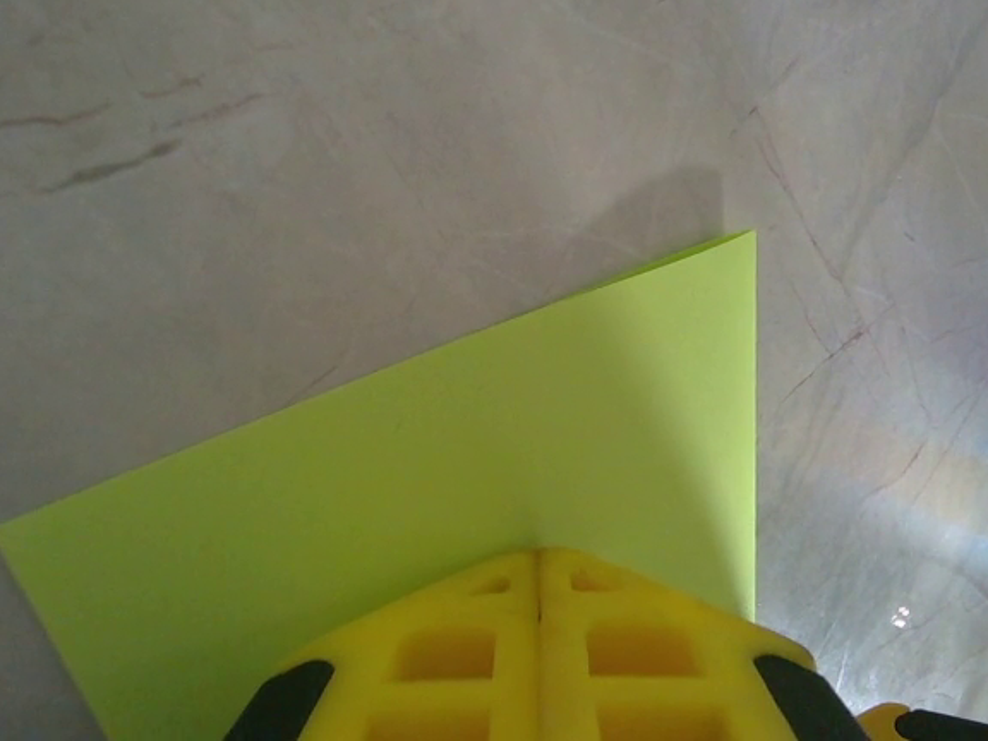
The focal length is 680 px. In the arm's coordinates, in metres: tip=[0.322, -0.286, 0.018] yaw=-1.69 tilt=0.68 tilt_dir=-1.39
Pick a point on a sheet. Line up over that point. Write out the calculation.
Sheet: pixel (508, 450)
Where the gripper would land: (532, 581)
Error right in the image: about -0.005 m
Error up in the image: about 0.022 m
Image right, in the arm's axes = (cos(yaw), sin(yaw)) = (cos(-1.69), sin(-1.69)) = (-0.119, -0.993)
Image up, in the arm's axes = (-sin(yaw), cos(yaw)) = (0.993, -0.119)
Move = error right * image right + error up * image up = -0.005 * (-0.119, -0.993) + 0.022 * (0.993, -0.119) = (0.022, 0.002) m
New position = tip + move = (0.322, -0.286) + (0.022, 0.002) = (0.344, -0.284) m
Length of the move = sqrt(0.022^2 + 0.002^2) = 0.022 m
Lined up before moving (within 0.02 m)? 0.022 >= 0.02, so no
